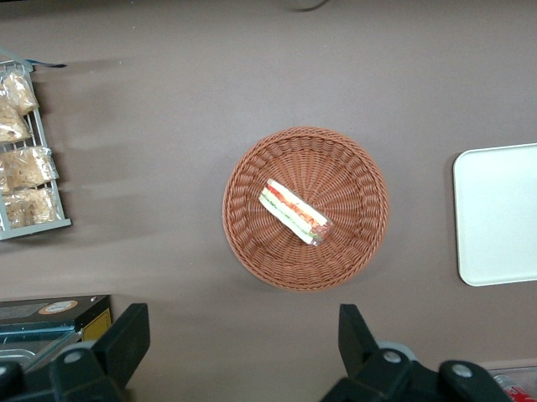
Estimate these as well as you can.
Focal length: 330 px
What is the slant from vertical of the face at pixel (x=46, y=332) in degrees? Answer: about 63°
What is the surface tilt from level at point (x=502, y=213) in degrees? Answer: about 0°
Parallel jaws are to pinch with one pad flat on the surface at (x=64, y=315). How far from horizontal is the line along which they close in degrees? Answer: about 2°
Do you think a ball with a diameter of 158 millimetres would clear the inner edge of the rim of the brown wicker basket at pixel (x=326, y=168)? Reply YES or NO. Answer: YES
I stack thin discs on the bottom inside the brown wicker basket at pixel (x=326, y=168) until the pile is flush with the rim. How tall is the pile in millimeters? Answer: about 49 millimetres
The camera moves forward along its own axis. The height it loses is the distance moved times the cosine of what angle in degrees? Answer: about 4°
